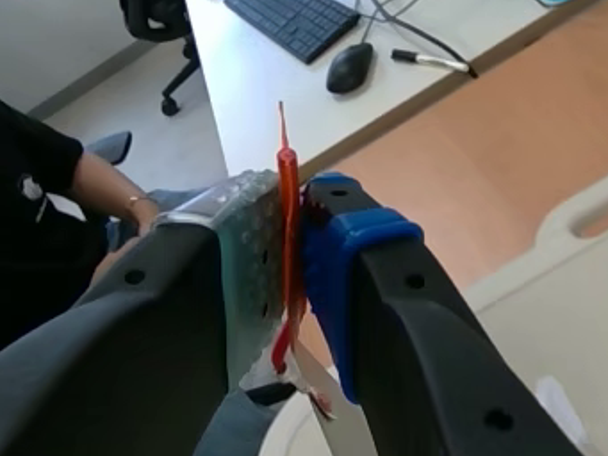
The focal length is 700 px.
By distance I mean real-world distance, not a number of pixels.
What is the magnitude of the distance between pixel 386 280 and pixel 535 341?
11.16 inches

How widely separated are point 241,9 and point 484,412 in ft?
4.34

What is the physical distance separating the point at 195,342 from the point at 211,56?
122.9 cm

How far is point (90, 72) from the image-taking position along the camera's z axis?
3.42 metres

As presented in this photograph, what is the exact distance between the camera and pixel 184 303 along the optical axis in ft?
0.31

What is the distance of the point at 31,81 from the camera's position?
11.123ft

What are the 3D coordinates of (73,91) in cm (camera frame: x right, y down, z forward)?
(-111.6, -67.0, 346.5)

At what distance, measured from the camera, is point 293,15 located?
3.876 feet

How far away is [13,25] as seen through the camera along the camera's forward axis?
3212 millimetres

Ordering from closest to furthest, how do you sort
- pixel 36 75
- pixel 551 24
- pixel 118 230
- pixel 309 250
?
pixel 309 250
pixel 551 24
pixel 118 230
pixel 36 75

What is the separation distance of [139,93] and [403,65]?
234.6 centimetres

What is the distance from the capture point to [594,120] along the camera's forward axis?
72.3 centimetres

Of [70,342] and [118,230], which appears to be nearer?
[70,342]

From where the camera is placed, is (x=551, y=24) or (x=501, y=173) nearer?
(x=501, y=173)

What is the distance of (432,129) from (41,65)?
2937 mm

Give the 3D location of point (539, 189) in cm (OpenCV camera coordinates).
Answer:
(24.3, -4.0, 70.4)

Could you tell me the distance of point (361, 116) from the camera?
3.014 feet

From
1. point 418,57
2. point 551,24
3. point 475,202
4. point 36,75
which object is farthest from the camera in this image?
point 36,75

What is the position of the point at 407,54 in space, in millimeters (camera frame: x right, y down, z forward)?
(143, -240, 943)

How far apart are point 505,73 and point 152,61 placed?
2.65 m

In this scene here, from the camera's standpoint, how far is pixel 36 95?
3.44 m

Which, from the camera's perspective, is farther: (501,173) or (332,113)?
(332,113)

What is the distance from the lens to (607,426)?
30.8 cm
